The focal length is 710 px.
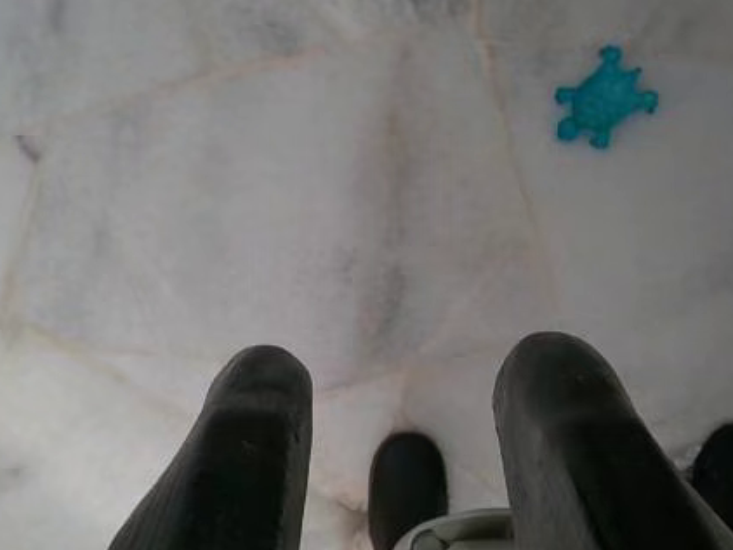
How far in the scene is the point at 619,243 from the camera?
2.054 feet

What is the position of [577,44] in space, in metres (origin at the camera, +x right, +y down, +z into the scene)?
(0.186, -0.203, 0.641)

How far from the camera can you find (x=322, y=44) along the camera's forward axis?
2.128 ft

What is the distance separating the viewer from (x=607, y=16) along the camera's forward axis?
64.3 cm

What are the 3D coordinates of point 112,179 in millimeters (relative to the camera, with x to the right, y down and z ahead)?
(-230, -86, 645)

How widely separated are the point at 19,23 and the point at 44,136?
4.22 inches

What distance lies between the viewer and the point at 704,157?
0.63 meters

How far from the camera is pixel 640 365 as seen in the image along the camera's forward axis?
61.8 cm

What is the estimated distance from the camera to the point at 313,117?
643 mm

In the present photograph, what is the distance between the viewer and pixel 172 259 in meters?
0.64

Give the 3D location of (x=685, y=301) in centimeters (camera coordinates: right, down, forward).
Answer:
(28.0, 2.3, 62.2)

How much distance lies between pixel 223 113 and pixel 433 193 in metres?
0.20

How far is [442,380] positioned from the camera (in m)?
0.62

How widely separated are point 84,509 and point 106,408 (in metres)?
0.09

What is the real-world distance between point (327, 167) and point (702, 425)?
0.40m

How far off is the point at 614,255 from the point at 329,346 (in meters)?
0.26

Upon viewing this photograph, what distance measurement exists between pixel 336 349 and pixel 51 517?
0.987ft

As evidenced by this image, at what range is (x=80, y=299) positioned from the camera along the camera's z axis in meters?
0.64
